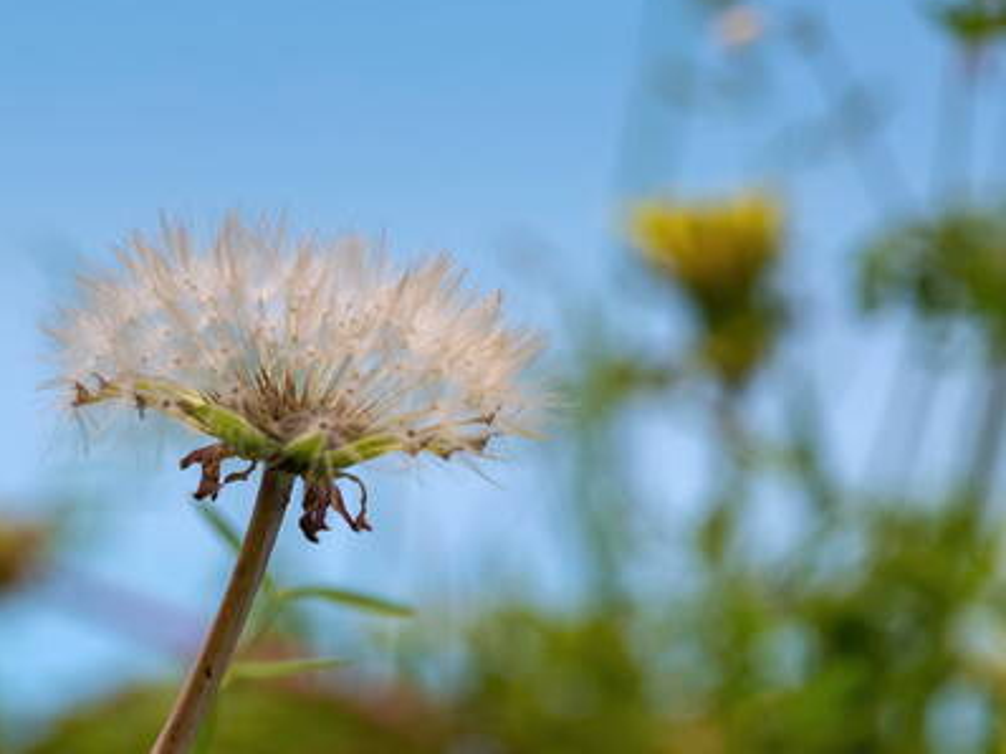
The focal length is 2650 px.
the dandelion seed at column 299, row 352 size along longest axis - 4 centimeters.
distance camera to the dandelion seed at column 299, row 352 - 22 centimeters.
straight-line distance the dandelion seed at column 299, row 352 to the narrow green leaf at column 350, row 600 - 2 centimeters.
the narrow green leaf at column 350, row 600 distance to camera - 22 centimeters.
